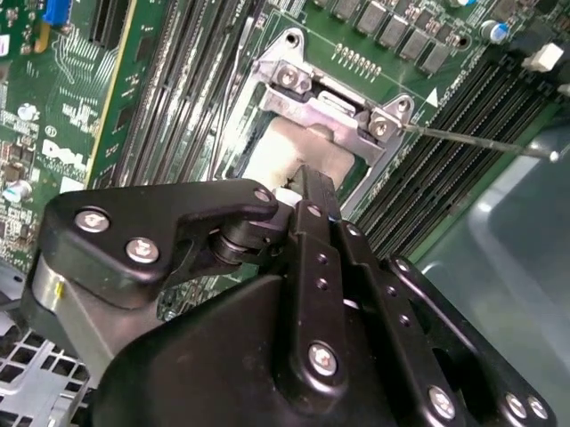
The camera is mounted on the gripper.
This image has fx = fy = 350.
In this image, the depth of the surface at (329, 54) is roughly 14.7 cm.
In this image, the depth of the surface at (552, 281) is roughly 13.5 cm.
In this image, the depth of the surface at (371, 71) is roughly 15.0 cm.
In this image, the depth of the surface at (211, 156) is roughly 17.0 cm.
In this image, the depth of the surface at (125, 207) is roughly 8.1 cm.
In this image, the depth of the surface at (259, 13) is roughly 13.9 cm.
